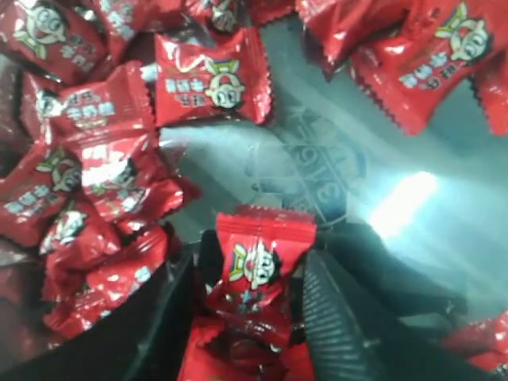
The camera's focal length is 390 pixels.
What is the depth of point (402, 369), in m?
0.063
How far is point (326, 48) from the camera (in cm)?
11.5
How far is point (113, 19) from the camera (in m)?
0.123
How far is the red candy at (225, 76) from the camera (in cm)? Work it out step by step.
Physical size: about 3.6 cm
Opposite edges: (157, 78), (267, 75)
Apparent size = sqrt((267 - 157)^2 + (78 - 75)^2) = 110 px
Distance from the camera = focal length * physical size / apparent size = 390 * 3.6 / 110 = 12.8 cm
